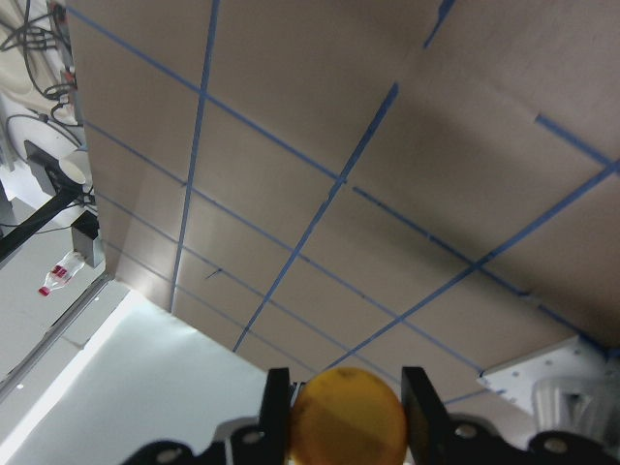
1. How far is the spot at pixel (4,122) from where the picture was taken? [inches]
44.6 in
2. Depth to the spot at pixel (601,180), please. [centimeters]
49.3 cm
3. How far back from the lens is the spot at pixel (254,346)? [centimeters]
132.7 cm
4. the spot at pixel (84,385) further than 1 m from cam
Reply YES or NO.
YES
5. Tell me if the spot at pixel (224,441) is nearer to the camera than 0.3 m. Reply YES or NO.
YES
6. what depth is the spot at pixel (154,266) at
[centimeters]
119.1 cm
